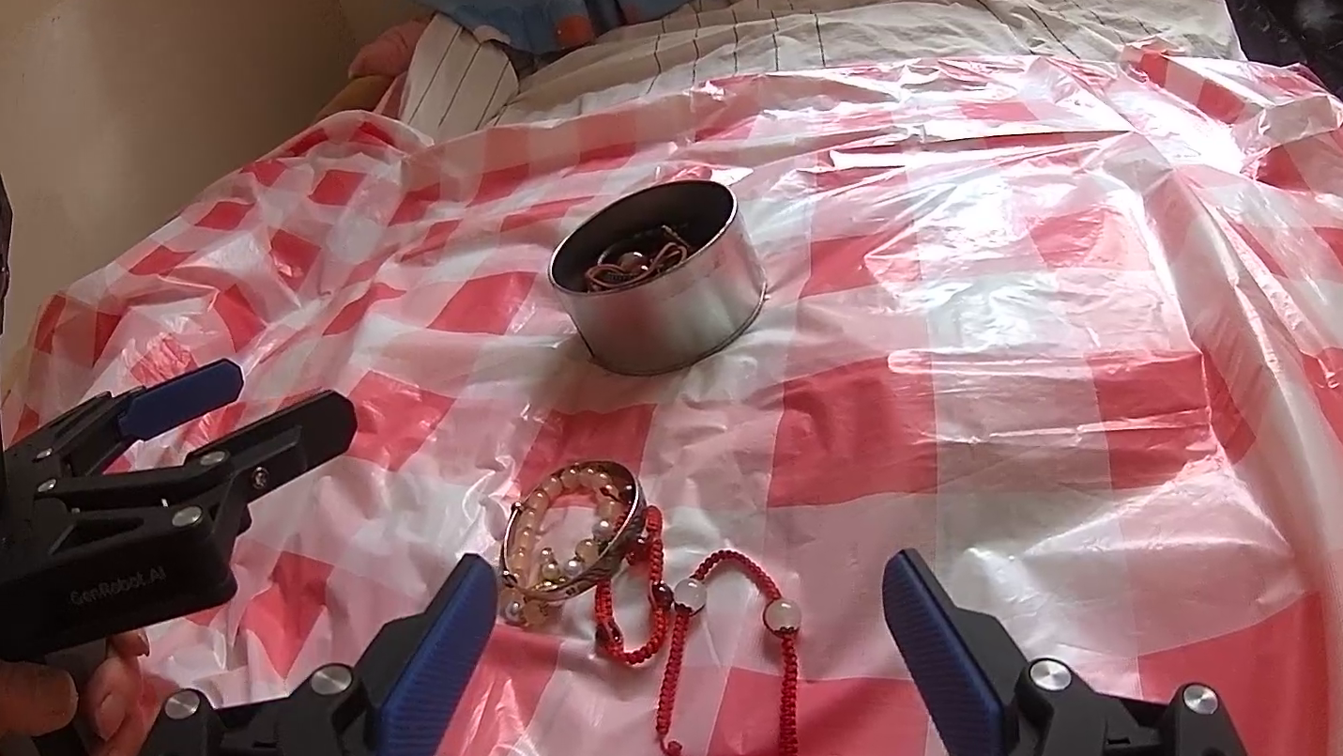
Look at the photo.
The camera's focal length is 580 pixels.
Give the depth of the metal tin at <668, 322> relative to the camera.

In this image, the depth of the metal tin at <668, 322> is roughly 24.8 cm.

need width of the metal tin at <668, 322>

A grasp on the metal tin at <668, 322> requires a jaw opening of about 8.8 cm.

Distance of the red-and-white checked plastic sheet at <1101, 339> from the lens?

The camera's distance to the red-and-white checked plastic sheet at <1101, 339> comes out to 17.0 cm.

